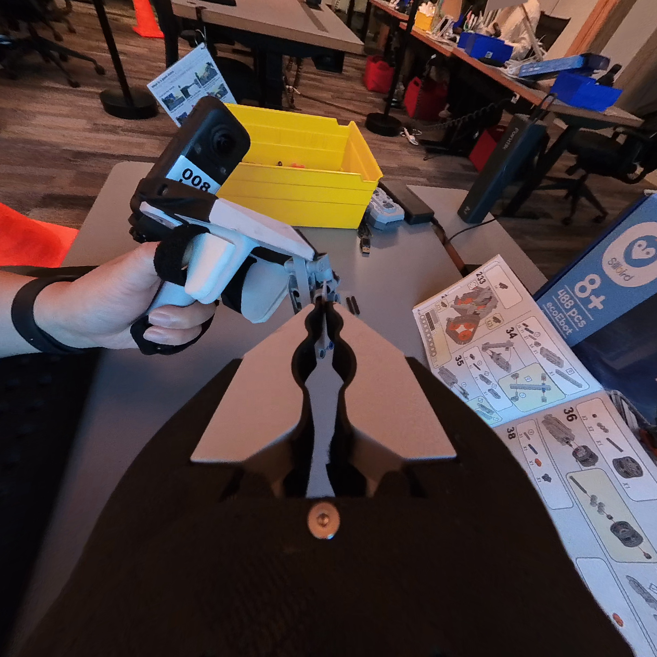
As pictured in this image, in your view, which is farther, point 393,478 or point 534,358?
point 534,358

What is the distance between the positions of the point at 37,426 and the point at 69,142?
2431 mm

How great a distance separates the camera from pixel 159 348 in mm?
203

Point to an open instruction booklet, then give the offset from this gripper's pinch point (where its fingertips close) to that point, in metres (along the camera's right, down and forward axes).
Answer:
(515,373), offset (0.179, 0.056, 0.107)

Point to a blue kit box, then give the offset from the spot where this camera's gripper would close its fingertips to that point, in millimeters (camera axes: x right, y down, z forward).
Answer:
(604, 277), offset (225, -28, 70)

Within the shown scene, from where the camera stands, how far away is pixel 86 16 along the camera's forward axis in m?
3.345

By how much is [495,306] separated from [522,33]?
2.841 meters

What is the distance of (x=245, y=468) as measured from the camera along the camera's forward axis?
0.207ft

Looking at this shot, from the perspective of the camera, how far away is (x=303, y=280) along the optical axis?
15.2 centimetres

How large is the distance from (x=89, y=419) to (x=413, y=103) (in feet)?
13.123

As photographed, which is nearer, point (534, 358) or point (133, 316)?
point (133, 316)

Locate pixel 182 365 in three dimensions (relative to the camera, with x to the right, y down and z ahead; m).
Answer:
(-0.157, 0.040, 0.297)

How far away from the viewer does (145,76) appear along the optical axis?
2579 mm

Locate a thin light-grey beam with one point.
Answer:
(324, 334)

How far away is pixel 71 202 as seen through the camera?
4.727ft

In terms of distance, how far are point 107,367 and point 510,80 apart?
8.229ft

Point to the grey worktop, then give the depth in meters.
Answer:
(394, 270), 0.450 meters

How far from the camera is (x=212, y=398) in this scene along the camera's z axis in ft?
0.263

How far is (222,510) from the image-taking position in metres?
0.052

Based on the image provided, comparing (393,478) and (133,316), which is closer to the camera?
(393,478)

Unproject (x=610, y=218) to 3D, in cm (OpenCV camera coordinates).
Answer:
(252.8, -98.7, 247.3)

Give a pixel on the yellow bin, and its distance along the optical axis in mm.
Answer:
[302, 178], 398 mm
